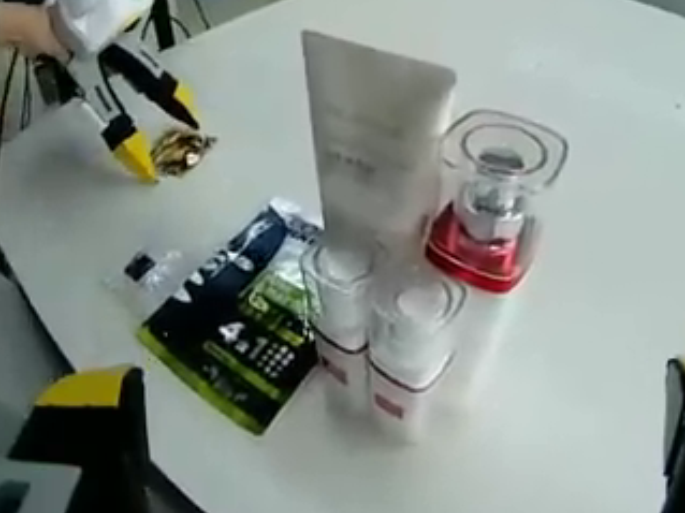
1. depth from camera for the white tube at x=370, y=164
about 15.9 cm
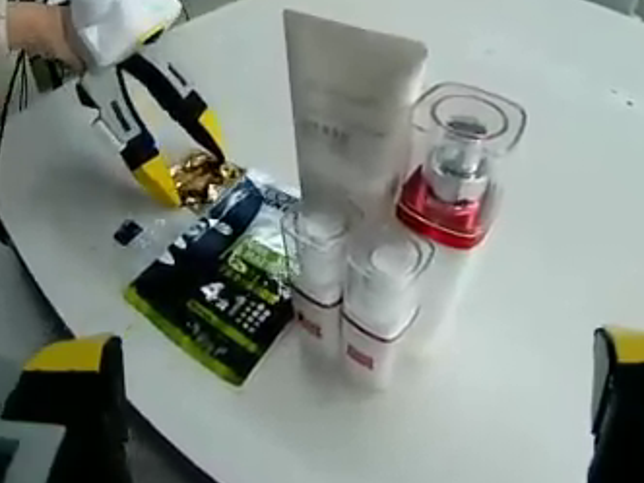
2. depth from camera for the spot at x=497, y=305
about 26.0 cm
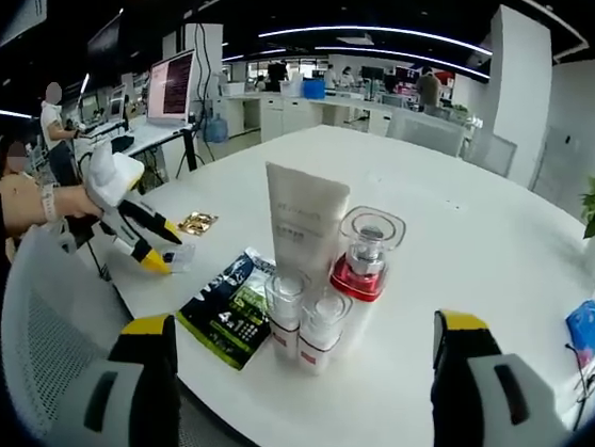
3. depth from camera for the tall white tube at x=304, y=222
about 14.8 cm
